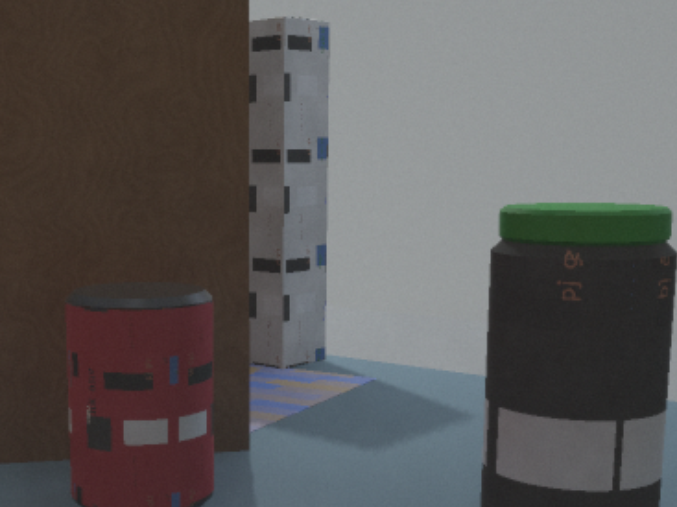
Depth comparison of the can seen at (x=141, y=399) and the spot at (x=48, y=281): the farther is the spot at (x=48, y=281).
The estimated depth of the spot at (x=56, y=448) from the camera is 60.9 cm.
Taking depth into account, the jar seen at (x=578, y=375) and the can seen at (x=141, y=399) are 19.8 cm apart.
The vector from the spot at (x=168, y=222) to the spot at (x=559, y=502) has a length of 26.7 cm.
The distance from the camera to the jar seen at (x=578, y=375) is 47.6 cm.
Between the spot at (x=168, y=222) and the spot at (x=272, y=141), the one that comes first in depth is the spot at (x=168, y=222).
